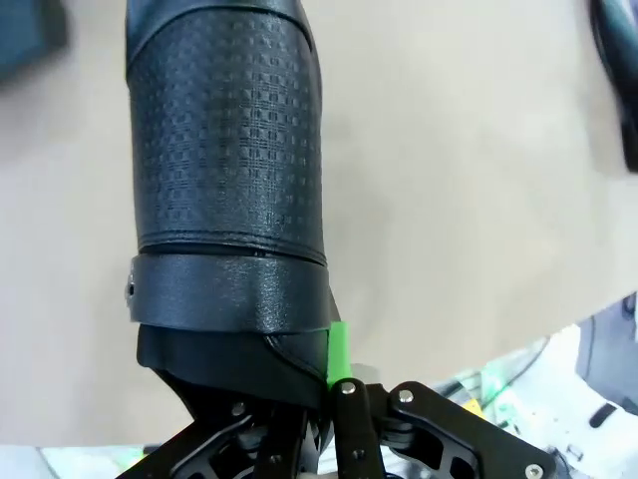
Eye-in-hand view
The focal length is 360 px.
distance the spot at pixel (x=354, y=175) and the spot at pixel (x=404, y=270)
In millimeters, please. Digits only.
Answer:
103
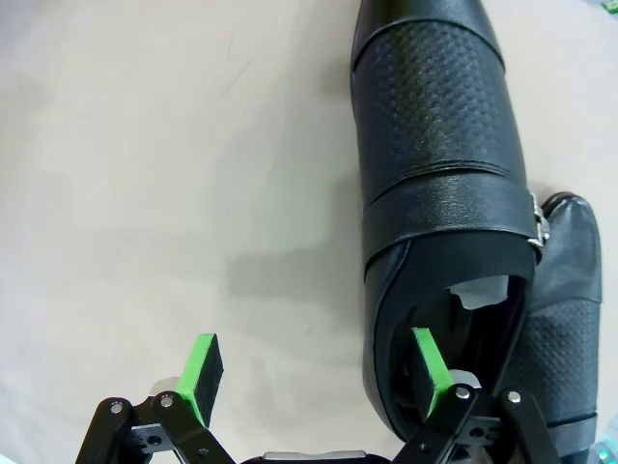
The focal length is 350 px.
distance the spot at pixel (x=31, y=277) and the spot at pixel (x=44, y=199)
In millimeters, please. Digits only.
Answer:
72
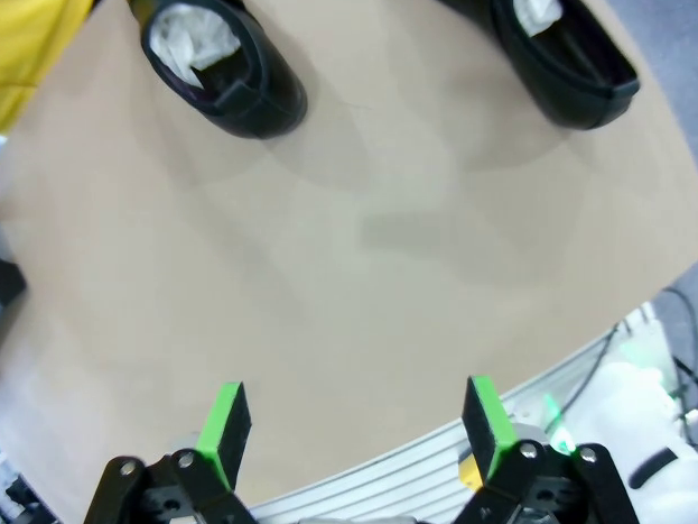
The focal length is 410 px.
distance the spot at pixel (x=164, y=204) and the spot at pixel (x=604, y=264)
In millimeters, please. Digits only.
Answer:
420
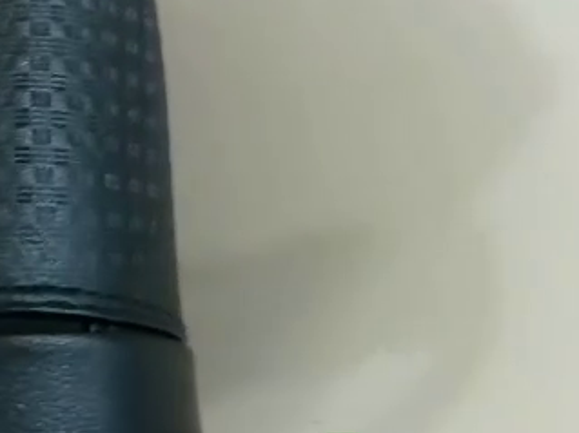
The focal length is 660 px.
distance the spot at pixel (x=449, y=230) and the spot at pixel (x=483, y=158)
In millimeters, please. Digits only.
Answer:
23
